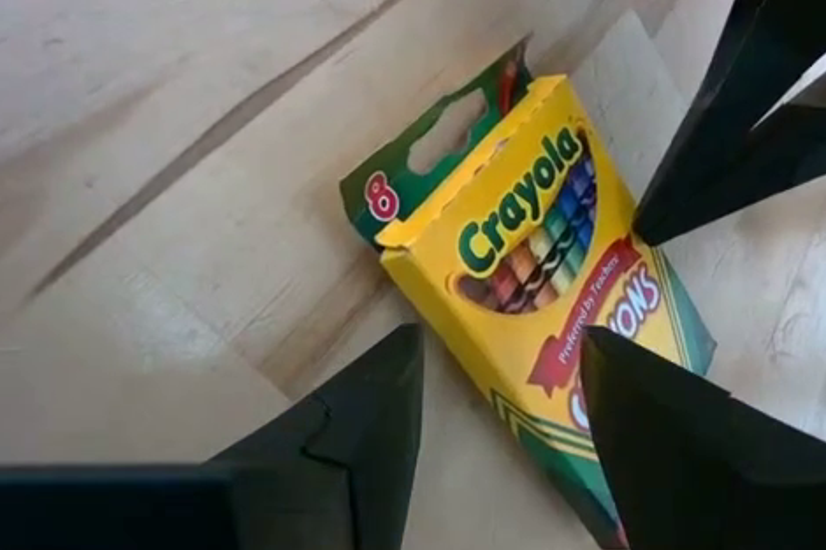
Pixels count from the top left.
**Question:** Hey, is the crayon box @ (519, 262) within 0.05 m of your fingertips right now? Write 1 for yes and 0 for no.
**Answer:** 1

